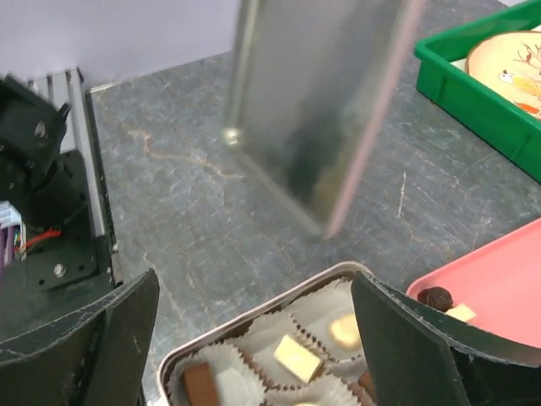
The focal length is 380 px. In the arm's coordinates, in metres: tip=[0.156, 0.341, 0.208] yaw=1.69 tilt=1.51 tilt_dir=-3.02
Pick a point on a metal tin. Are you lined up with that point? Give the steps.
Metal tin: at (234, 327)
Where the gripper would land, going straight down: (269, 389)
Offset right in the picture ≈ -0.026 m
Offset up in the picture ≈ 0.043 m
Picture right, in the arm's axes = (cos(yaw), sin(yaw)) = (cos(1.69), sin(1.69)) = (-0.119, 0.993)
Picture up, in the arm's axes = (-sin(yaw), cos(yaw)) = (-0.993, -0.119)
Move = offset right × picture right + offset up × picture up = -0.026 × (-0.119, 0.993) + 0.043 × (-0.993, -0.119) = (-0.040, -0.031) m
Target = tip + move = (0.156, 0.341) + (-0.040, -0.031) = (0.116, 0.310) m
Length of the move = √((-0.040)² + (-0.031)²) = 0.051 m
Lined up (within 0.02 m)? 0.051 ≥ 0.02, so no
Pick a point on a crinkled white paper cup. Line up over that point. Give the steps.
Crinkled white paper cup: at (239, 387)
Where the gripper would land, going straight down: (269, 389)
Offset right in the picture ≈ -0.024 m
Offset up in the picture ≈ 0.007 m
Picture right, in the arm's axes = (cos(yaw), sin(yaw)) = (cos(1.69), sin(1.69)) = (-0.119, 0.993)
Picture up, in the arm's axes = (-sin(yaw), cos(yaw)) = (-0.993, -0.119)
Move = offset right × picture right + offset up × picture up = -0.024 × (-0.119, 0.993) + 0.007 × (-0.993, -0.119) = (-0.004, -0.025) m
Target = tip + move = (0.156, 0.341) + (-0.004, -0.025) = (0.152, 0.316) m
Length of the move = √((-0.004)² + (-0.025)²) = 0.025 m
Already lined up (within 0.02 m)? 0.025 ≥ 0.02, so no
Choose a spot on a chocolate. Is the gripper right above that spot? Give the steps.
Chocolate: at (197, 378)
Where the gripper would land, going straight down: (269, 389)
Offset right in the picture ≈ -0.056 m
Offset up in the picture ≈ 0.011 m
Picture right, in the arm's axes = (cos(yaw), sin(yaw)) = (cos(1.69), sin(1.69)) = (-0.119, 0.993)
Picture up, in the arm's axes = (-sin(yaw), cos(yaw)) = (-0.993, -0.119)
Move = offset right × picture right + offset up × picture up = -0.056 × (-0.119, 0.993) + 0.011 × (-0.993, -0.119) = (-0.004, -0.057) m
Target = tip + move = (0.156, 0.341) + (-0.004, -0.057) = (0.152, 0.284) m
Length of the move = √((-0.004)² + (-0.057)²) = 0.057 m
Lined up (within 0.02 m)? 0.057 ≥ 0.02, so no
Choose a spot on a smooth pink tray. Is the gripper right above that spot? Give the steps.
Smooth pink tray: at (512, 281)
Where the gripper would land, going straight down: (269, 389)
Offset right in the picture ≈ 0.226 m
Offset up in the picture ≈ 0.093 m
Picture right, in the arm's axes = (cos(yaw), sin(yaw)) = (cos(1.69), sin(1.69)) = (-0.119, 0.993)
Picture up, in the arm's axes = (-sin(yaw), cos(yaw)) = (-0.993, -0.119)
Move = offset right × picture right + offset up × picture up = 0.226 × (-0.119, 0.993) + 0.093 × (-0.993, -0.119) = (-0.119, 0.213) m
Target = tip + move = (0.156, 0.341) + (-0.119, 0.213) = (0.037, 0.554) m
Length of the move = √((-0.119)² + 0.213²) = 0.244 m
Lined up (within 0.02 m)? 0.244 ≥ 0.02, so no
